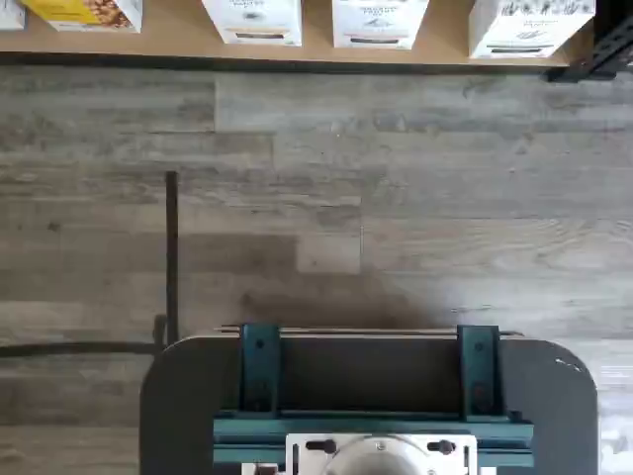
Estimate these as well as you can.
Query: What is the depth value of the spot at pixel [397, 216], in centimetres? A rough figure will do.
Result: About 99 centimetres.
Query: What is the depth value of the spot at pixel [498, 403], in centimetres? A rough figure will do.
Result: About 62 centimetres.
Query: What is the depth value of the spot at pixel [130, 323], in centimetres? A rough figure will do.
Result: About 100 centimetres.
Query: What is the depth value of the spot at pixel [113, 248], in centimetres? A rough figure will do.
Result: About 100 centimetres.
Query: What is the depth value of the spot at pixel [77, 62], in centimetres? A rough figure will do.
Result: About 99 centimetres.
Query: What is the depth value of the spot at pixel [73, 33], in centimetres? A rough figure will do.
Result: About 93 centimetres.
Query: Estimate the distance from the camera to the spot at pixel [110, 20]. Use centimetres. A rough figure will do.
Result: About 88 centimetres.
